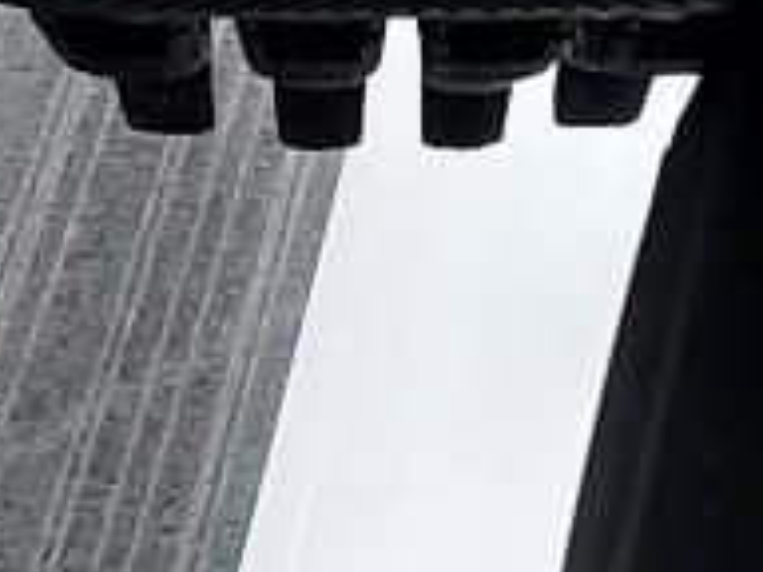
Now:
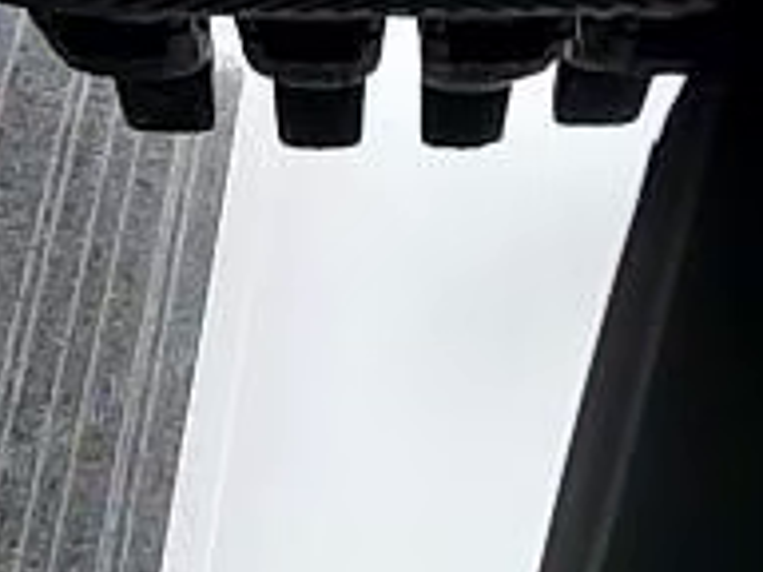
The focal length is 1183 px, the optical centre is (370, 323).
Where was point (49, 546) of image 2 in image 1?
[146, 486]
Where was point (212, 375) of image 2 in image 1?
[321, 331]
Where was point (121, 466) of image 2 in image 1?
[222, 415]
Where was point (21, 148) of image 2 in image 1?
hidden
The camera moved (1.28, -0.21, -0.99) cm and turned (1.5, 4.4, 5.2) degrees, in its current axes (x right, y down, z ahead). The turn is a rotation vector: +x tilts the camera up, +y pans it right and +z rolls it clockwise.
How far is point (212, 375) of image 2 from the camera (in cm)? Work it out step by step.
In image 1: (321, 331)
Lens distortion: small
Without the rotation = (321, 331) rotated by (-1.5, -4.4, -5.2) degrees = (232, 371)
Shift in x = 232 - 212 = 20 px
Pixels from centre = 232 - 370 = -138 px
Depth = (focal length * move right - pixels from centre * move ahead) / shift = (1183 * 1.28 - (-138) * (-0.99)) / 20 = (1514.24 - 136.62) / 20 = 1377.62 / 20 = 68.9 cm
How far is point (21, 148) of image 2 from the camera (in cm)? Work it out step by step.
In image 1: hidden, so can't triangulate
Estimated depth ≈ 72.1 cm
